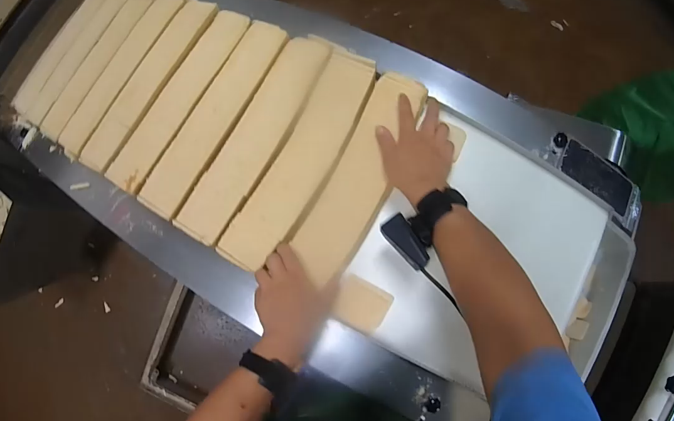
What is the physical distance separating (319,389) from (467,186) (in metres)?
0.386

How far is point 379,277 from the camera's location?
0.561m

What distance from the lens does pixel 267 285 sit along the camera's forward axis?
0.498 m

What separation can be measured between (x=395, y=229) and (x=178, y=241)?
353mm

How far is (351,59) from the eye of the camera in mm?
590

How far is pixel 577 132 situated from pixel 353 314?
0.524 metres

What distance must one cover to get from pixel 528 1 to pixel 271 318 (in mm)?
2607

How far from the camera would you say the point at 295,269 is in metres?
0.515

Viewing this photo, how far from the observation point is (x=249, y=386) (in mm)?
393

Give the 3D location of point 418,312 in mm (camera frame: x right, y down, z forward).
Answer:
(120, 148, 545)

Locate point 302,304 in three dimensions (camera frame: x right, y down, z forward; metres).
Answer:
(-0.045, 0.123, 0.493)

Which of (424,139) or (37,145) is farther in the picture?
(37,145)

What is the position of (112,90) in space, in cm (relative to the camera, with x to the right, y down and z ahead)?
(-42.6, -23.5, 62.3)

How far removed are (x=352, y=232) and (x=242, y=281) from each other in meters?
0.187

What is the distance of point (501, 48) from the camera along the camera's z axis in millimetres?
1900

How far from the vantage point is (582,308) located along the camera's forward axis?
93.6 centimetres

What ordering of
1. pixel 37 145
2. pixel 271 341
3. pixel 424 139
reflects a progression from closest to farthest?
pixel 271 341
pixel 424 139
pixel 37 145

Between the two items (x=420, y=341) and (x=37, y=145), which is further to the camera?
(x=37, y=145)

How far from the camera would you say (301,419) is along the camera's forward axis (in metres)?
0.516

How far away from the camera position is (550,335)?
30.5 cm

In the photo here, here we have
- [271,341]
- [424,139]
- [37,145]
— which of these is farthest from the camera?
[37,145]

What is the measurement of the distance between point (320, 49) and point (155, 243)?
42.3 centimetres
